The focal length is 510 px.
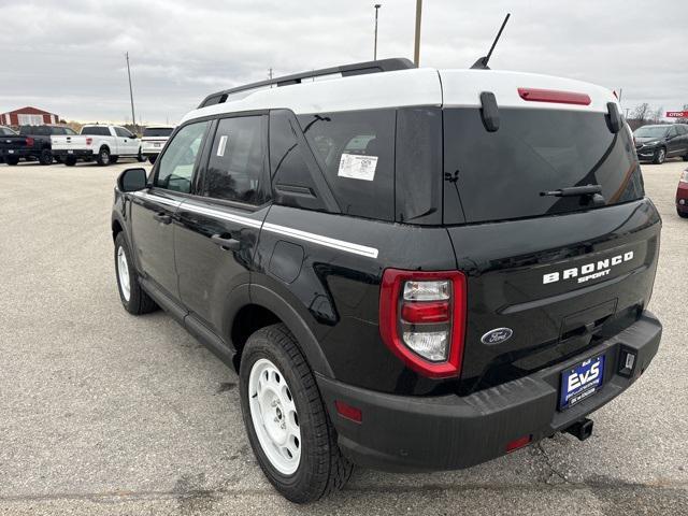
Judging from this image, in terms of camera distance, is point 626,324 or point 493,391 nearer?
point 493,391

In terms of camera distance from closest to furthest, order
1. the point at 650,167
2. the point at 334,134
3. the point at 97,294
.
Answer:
the point at 334,134 → the point at 97,294 → the point at 650,167

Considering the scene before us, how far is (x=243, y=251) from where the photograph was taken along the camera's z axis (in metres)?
2.41

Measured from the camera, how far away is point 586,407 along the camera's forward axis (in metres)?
2.15

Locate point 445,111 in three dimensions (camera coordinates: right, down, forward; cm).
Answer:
(35, -51, 177)

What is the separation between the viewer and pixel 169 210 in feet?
10.9

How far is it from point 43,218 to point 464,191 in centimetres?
1005

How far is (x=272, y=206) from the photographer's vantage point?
2371mm

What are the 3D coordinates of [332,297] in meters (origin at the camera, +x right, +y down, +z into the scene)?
(-0.04, 0.15, 1.90)

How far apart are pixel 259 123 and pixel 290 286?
99 cm

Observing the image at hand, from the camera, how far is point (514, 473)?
2.52m

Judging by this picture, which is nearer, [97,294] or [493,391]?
[493,391]

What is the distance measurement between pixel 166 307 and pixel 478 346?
8.31 feet

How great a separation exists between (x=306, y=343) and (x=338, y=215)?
526mm

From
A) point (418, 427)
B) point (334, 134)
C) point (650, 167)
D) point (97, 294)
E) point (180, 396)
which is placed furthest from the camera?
point (650, 167)

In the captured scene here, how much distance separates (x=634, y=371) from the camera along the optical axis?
90.8 inches

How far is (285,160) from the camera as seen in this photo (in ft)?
7.72

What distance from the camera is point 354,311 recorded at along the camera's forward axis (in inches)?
71.9

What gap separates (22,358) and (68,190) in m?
11.6

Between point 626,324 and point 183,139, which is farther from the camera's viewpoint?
point 183,139

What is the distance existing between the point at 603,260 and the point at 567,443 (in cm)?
120

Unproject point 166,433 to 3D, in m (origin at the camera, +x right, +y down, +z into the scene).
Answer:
(-1.00, 0.99, 2.85)

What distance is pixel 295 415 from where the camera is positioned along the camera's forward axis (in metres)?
2.29
